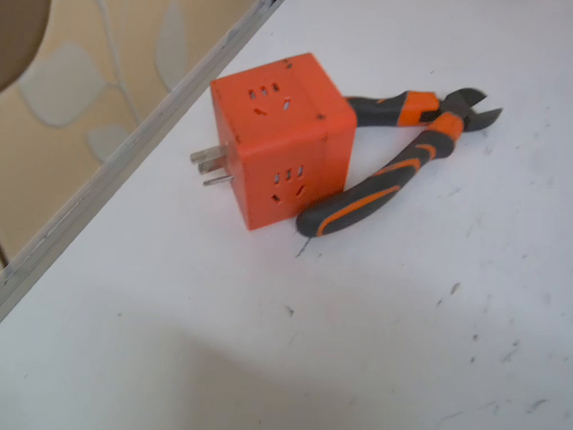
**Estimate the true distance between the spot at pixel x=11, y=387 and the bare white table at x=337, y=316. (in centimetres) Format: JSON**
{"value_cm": 16.6}

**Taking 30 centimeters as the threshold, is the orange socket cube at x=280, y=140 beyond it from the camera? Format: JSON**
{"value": false}

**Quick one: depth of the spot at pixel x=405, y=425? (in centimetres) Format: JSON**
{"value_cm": 16.4}

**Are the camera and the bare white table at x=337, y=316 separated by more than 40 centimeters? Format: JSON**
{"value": false}

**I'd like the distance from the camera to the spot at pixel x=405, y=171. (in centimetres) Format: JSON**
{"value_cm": 22.7}

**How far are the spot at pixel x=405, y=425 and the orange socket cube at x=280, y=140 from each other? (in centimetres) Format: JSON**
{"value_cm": 12.9}

